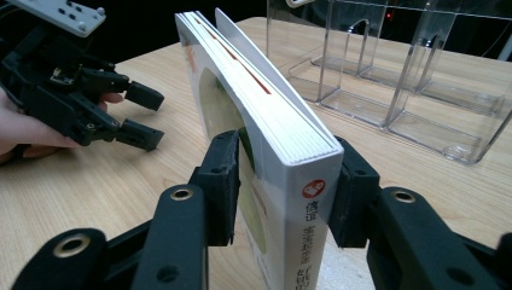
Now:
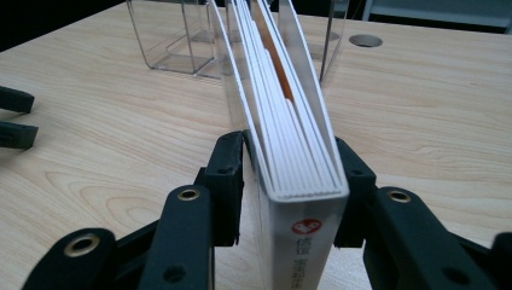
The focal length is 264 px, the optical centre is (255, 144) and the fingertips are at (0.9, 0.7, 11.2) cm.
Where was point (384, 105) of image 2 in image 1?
out of view
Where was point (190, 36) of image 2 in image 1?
[312, 61]
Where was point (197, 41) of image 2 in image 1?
[320, 67]
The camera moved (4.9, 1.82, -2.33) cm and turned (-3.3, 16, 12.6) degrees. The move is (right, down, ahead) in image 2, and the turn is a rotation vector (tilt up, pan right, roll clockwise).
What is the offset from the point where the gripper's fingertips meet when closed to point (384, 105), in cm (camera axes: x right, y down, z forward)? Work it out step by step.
In image 1: out of view, so can't triangulate
Depth ≈ 28.2 cm
Right of the camera = (x - centre x) * depth / focal length = (384 - 255) * 28.2 / 264 = 13.8 cm
Down from the camera = (y - centre y) * depth / focal length = (105 - 144) * 28.2 / 264 = -4.2 cm
Offset = (right, down, depth) - fingertips = (13.8, -4.2, 28.2) - (0.9, 0.7, 11.2) = (12.9, -4.9, 17.0) cm
If I closed now, would that point be between the fingertips? no
